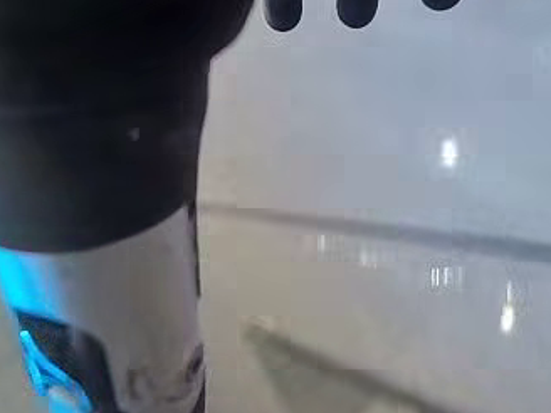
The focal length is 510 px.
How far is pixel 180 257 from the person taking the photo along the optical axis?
0.217 ft

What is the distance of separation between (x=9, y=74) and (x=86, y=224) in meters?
0.017

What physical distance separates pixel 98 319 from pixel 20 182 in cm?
1.9

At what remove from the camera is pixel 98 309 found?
0.197ft

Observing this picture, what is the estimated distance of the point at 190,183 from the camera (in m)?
0.069

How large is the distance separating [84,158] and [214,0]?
0.022 m

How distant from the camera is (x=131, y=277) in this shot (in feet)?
0.201

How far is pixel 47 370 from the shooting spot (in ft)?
0.227

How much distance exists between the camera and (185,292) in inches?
2.88

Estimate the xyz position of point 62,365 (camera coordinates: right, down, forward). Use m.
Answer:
(-0.026, 0.019, 0.065)

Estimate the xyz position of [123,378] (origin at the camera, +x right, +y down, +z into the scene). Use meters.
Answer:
(-0.019, 0.021, 0.066)

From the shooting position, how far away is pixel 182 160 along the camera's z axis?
0.063 metres

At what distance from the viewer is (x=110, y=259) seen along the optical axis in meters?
0.058

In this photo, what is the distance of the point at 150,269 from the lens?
0.205ft

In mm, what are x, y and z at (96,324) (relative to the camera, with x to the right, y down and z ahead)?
(-21, 14, 61)
